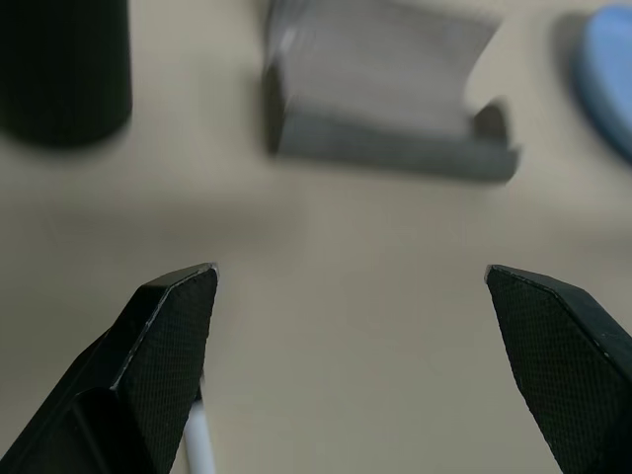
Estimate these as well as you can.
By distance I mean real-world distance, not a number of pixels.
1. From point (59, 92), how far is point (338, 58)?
16.1 centimetres.
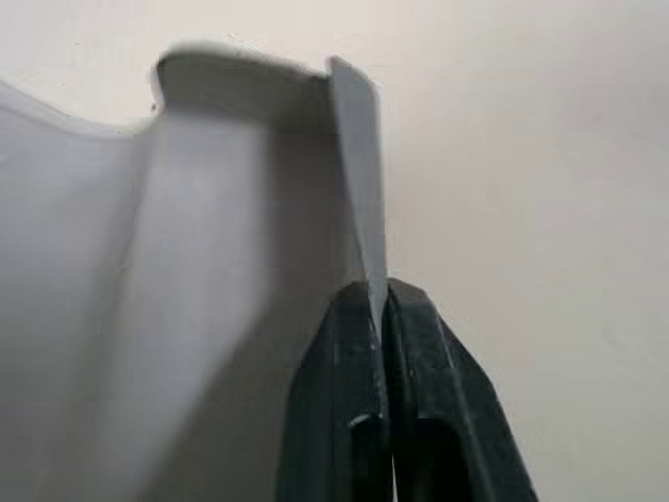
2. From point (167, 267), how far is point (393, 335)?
6.3 centimetres.
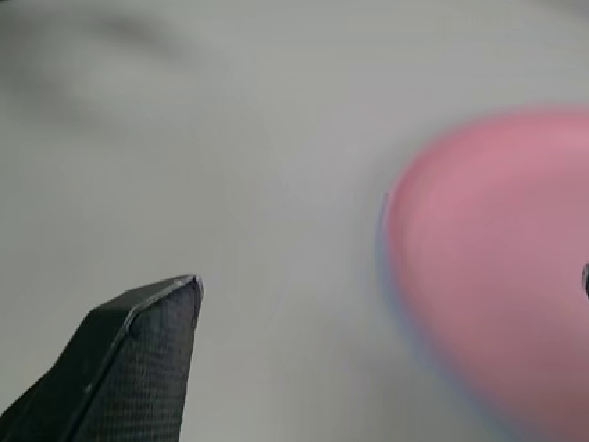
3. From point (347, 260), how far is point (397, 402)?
7.3 centimetres.
